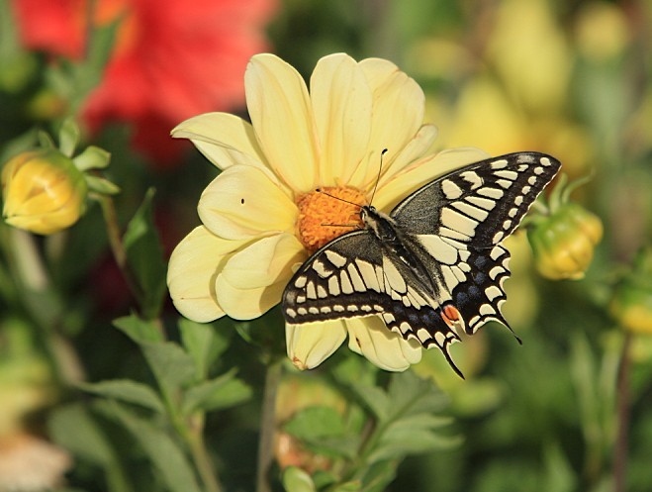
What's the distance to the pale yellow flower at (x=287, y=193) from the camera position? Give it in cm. 34.6 centimetres.
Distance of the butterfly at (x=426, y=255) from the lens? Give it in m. 0.348 metres.
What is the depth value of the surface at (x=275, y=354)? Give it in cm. 32.8 centimetres.
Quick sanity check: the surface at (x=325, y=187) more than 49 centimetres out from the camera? No.
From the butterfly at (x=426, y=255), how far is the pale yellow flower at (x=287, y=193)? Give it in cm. 3.7 centimetres.
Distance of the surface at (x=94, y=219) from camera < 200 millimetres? No.
